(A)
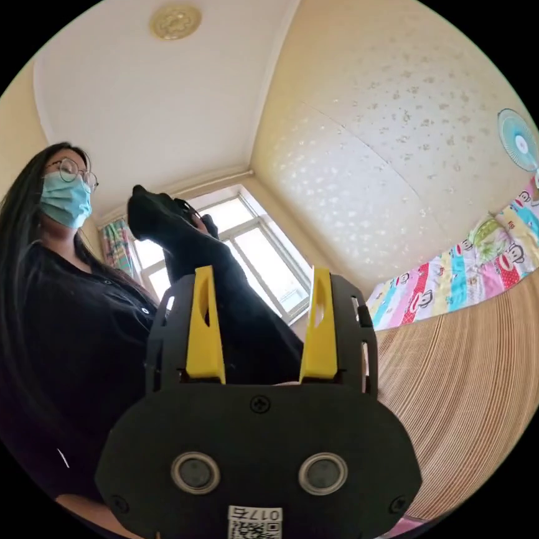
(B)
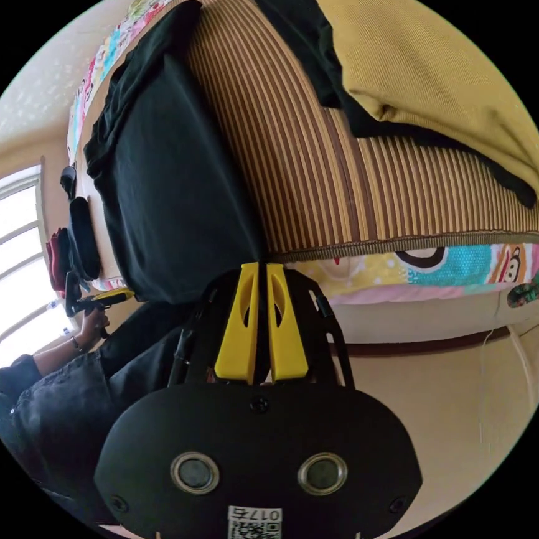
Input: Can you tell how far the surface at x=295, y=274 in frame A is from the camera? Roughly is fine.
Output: 7 feet.
